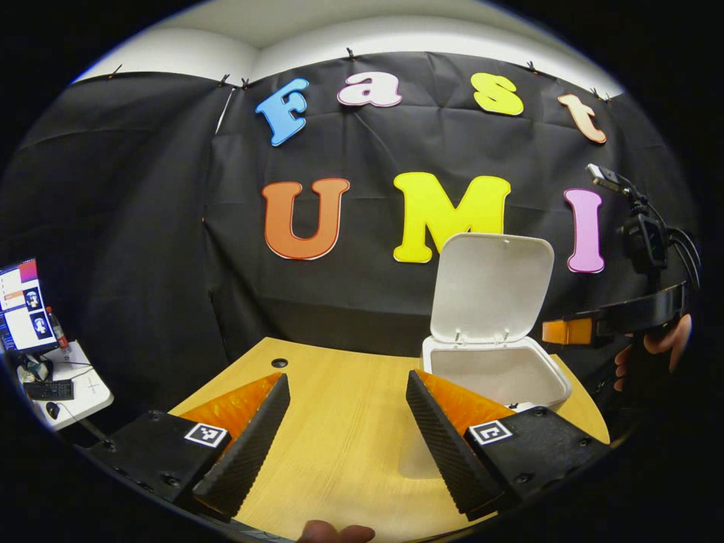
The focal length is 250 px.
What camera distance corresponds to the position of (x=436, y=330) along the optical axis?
34.6cm

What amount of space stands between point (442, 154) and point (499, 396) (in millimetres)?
694

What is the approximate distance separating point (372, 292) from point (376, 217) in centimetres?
25.0

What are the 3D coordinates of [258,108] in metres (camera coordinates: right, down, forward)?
(-0.384, -0.711, 0.656)

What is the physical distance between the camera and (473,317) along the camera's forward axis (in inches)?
13.19

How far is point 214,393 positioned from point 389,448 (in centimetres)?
43.7

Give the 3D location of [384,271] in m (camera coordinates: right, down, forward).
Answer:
(0.064, 0.001, 0.693)

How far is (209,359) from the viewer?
0.76 meters

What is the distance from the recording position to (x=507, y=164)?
0.56 m

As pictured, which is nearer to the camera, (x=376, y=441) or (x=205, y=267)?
(x=376, y=441)

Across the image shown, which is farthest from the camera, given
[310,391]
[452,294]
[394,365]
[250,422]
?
[394,365]

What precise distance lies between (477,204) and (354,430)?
71.6 centimetres

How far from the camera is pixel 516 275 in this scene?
31.0 cm

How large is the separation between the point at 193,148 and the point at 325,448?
1086mm

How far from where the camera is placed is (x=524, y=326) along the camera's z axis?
326 mm

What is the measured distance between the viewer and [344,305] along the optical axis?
730 millimetres

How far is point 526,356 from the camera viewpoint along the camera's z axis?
30.1cm

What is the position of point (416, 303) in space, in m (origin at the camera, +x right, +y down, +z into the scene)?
(0.161, 0.106, 0.688)

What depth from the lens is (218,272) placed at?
0.76 metres

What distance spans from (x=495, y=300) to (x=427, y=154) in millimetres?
521

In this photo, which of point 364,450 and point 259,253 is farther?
point 259,253

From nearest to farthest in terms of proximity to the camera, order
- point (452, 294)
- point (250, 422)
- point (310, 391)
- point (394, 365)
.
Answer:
point (250, 422), point (452, 294), point (310, 391), point (394, 365)

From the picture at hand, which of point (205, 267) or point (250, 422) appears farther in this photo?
point (205, 267)
